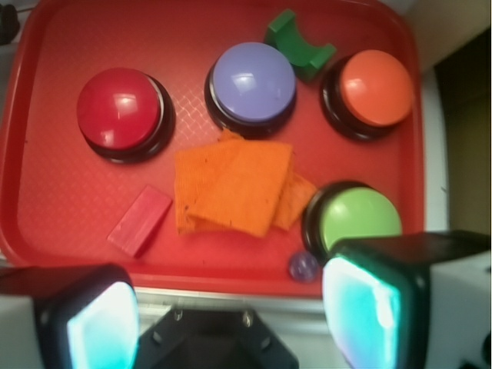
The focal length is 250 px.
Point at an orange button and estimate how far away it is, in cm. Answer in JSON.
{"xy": [377, 88], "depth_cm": 21.9}
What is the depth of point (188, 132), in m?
0.249
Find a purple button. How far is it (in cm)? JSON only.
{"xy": [254, 78], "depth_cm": 21.9}
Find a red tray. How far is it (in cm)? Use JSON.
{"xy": [65, 196], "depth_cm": 24.5}
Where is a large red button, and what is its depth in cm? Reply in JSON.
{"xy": [118, 107], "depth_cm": 21.2}
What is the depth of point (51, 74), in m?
0.252
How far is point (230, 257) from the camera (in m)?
0.243
